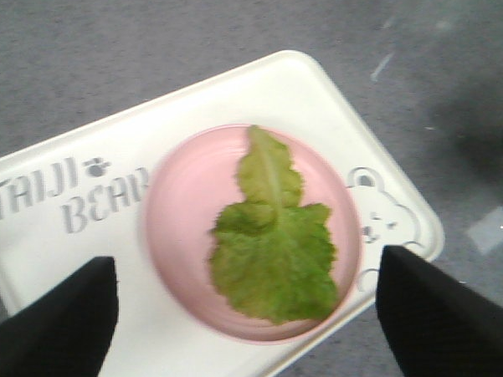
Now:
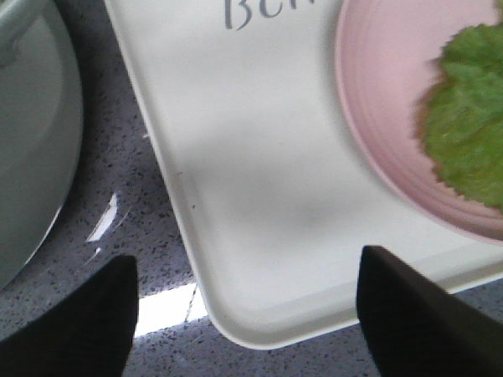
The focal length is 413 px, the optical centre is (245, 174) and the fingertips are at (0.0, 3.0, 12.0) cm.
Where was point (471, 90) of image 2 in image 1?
[232, 246]
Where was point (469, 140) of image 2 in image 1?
[241, 277]
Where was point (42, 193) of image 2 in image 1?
out of view
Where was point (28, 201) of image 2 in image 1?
out of view
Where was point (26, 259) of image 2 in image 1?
out of view
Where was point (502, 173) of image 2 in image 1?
[265, 294]
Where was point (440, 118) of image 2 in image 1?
[219, 267]
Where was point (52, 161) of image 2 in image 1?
out of view
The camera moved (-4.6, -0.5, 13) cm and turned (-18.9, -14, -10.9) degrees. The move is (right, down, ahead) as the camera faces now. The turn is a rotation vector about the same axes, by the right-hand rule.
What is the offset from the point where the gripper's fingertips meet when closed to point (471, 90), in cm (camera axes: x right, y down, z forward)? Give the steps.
Same point in image 1: (232, 246)
Lens distortion: small
Without the rotation = (232, 246) rotated by (18.9, 14, 10.9) degrees = (334, 115)
Shift in x = 334 − 471 = -137 px
Pixels from centre = 334 − 245 = 89 px
Depth = (focal length × move right − pixels from centre × move ahead) ÷ shift = (413 × (-4.6) − 89 × 13) ÷ (-137) = (-1899.8 − 1157) ÷ (-137) = -3056.8 ÷ (-137) = 22.3 cm
Right of the camera = (x − centre x) × depth ÷ focal length = (471 − 245) × 22.3 ÷ 413 = 12.2 cm
Down from the camera = (y − centre y) × depth ÷ focal length = (90 − 174) × 22.3 ÷ 413 = -4.5 cm
Offset = (right, down, depth) − fingertips = (12.2, -4.5, 22.3) − (0.0, 3.0, 12.0) = (12.2, -7.5, 10.3) cm
Would the fingertips close on that exact spot? no
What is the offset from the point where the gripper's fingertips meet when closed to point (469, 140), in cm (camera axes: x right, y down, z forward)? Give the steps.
Same point in image 1: (241, 277)
Lens distortion: small
Without the rotation = (241, 277) rotated by (18.9, 14, 10.9) degrees = (336, 147)
Shift in x = 336 − 469 = -133 px
Pixels from centre = 336 − 245 = 91 px
Depth = (focal length × move right − pixels from centre × move ahead) ÷ shift = (413 × (-4.6) − 91 × 13) ÷ (-133) = (-1899.8 − 1183) ÷ (-133) = -3082.8 ÷ (-133) = 23.2 cm
Right of the camera ≈ 12.4 cm
Down from the camera ≈ -1.9 cm
Offset = (right, down, depth) − fingertips = (12.4, -1.9, 23.2) − (0.0, 3.0, 12.0) = (12.4, -4.9, 11.2) cm
Would the fingertips close on that exact spot? no
